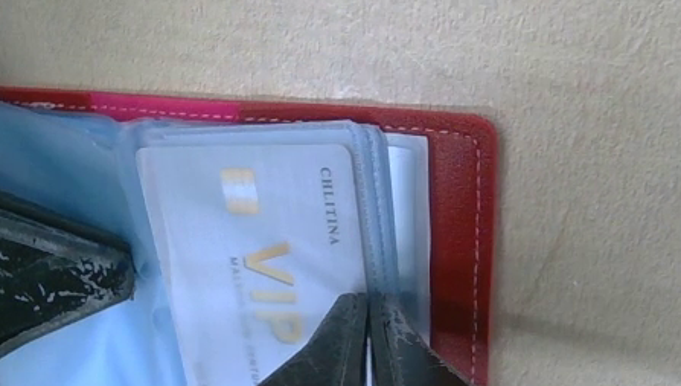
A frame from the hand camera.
Input: please estimate depth for the surface at column 337, row 154
Give it in inches. Round it.
Output: 6 inches
Input: What's the distance from my viewpoint to the surface at column 623, row 17 in inches? Round it.
Output: 5 inches
Input: Would you say the surface at column 288, row 270 sits under 10 inches away from the camera?
Output: yes
